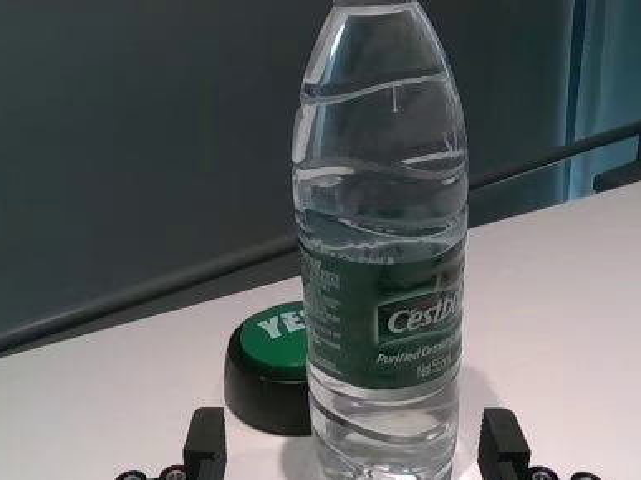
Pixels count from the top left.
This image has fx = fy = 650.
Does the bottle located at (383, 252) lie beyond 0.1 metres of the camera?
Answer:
yep
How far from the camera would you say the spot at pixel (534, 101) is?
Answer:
approximately 1.219 metres
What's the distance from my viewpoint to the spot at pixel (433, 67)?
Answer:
approximately 0.211 metres
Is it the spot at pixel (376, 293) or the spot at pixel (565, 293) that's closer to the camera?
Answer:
the spot at pixel (376, 293)
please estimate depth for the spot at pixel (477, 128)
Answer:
approximately 1.164 metres
